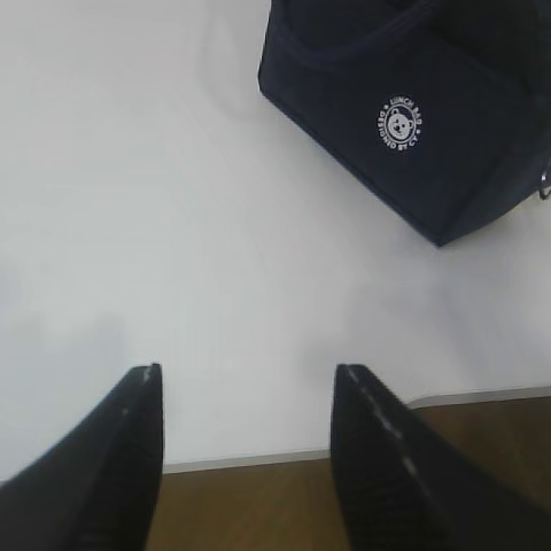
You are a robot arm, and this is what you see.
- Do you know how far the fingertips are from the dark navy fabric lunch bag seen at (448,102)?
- 24.5 cm
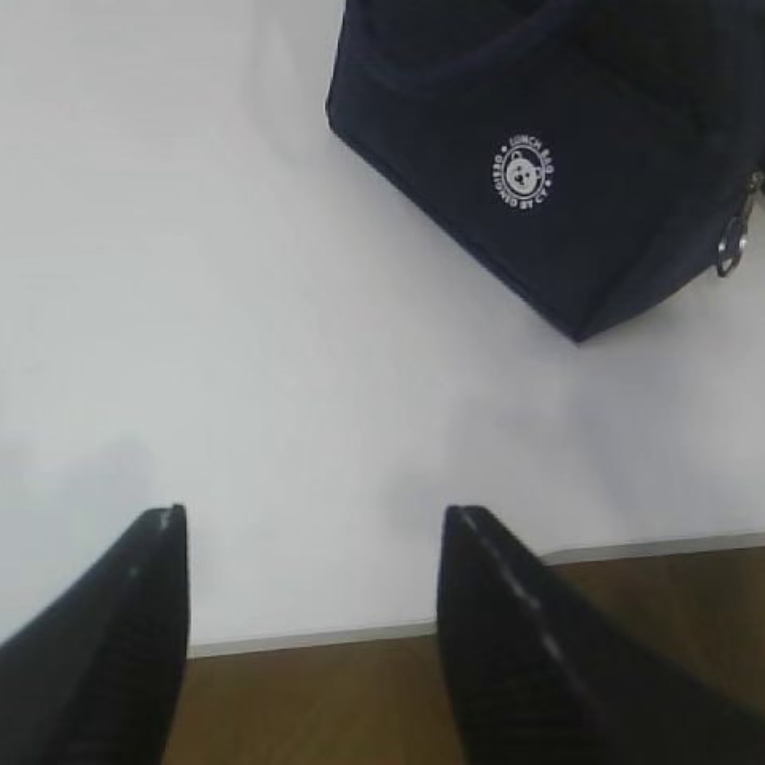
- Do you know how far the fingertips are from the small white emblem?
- 26.1 cm
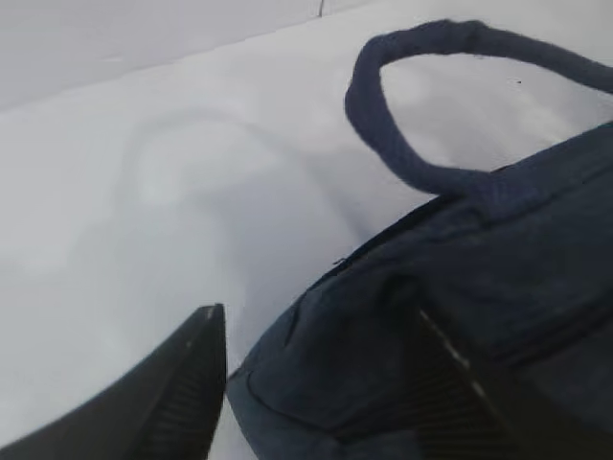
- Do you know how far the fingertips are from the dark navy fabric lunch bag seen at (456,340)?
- 3.7 cm
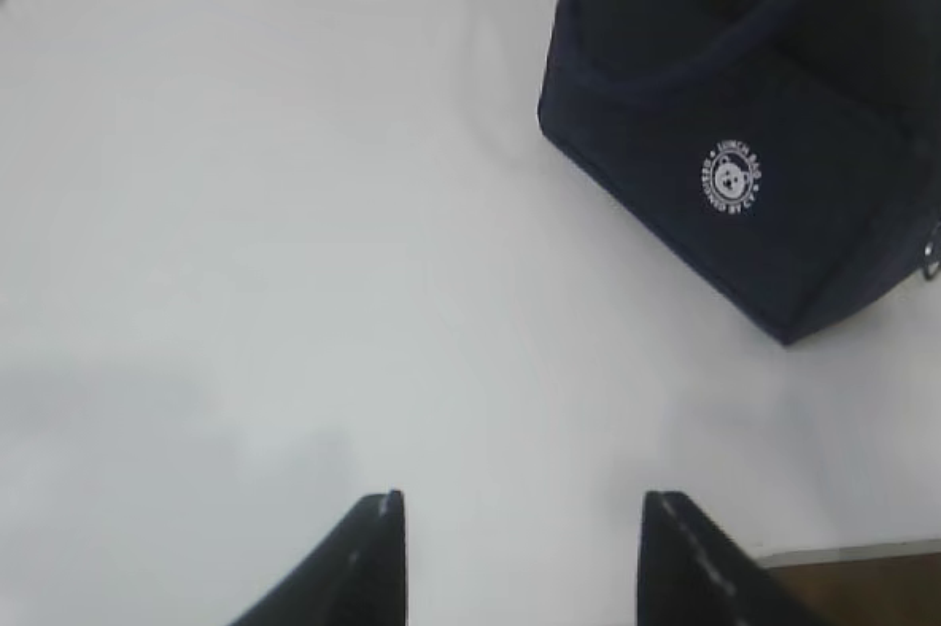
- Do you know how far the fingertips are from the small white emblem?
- 26.3 cm
